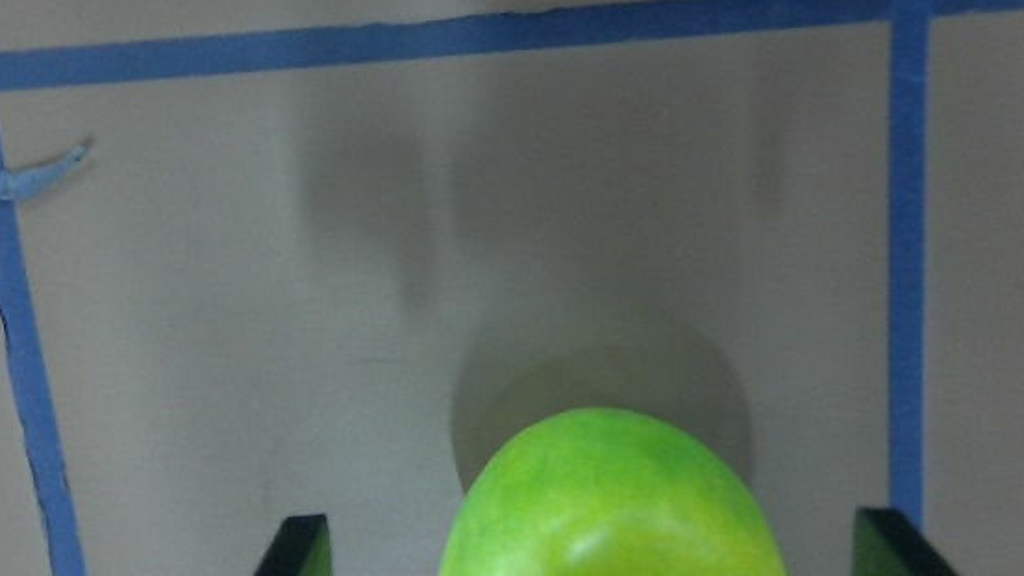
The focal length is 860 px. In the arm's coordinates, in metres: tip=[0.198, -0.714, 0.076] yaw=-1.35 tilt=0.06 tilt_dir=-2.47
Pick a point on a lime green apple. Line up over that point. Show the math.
Lime green apple: pixel (608, 545)
Where the gripper would land: (570, 446)
Error right in the image: about 0.007 m
Error up in the image: about -0.016 m
Image right, in the arm's axes = (cos(yaw), sin(yaw)) = (cos(-1.35), sin(-1.35)) = (0.219, -0.976)
Image up, in the arm's axes = (-sin(yaw), cos(yaw)) = (0.976, 0.219)
Move = error right * image right + error up * image up = 0.007 * (0.219, -0.976) + (-0.016) * (0.976, 0.219) = (-0.014, -0.010) m
New position = tip + move = (0.198, -0.714) + (-0.014, -0.010) = (0.184, -0.724) m
Distance to move = sqrt((-0.014)^2 + (-0.010)^2) = 0.017 m
Lined up already (within 0.02 m)? 0.017 < 0.02, so yes
